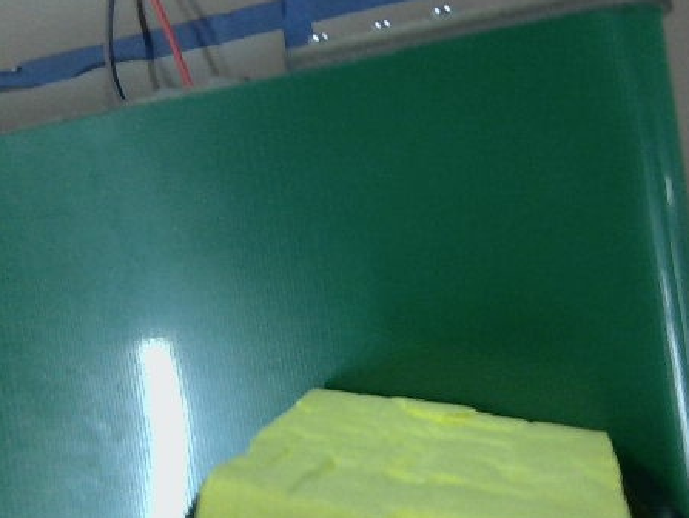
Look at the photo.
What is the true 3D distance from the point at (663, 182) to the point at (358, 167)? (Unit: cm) Straight line: 6.2 cm.
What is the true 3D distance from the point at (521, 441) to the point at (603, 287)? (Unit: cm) Straight line: 3.5 cm.
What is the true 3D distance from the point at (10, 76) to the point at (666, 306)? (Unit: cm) Straight line: 23.8 cm.
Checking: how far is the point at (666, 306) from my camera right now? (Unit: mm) It's 139 mm away.
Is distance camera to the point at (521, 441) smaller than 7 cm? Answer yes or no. no
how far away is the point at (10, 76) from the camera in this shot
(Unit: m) About 0.265 m from the camera.
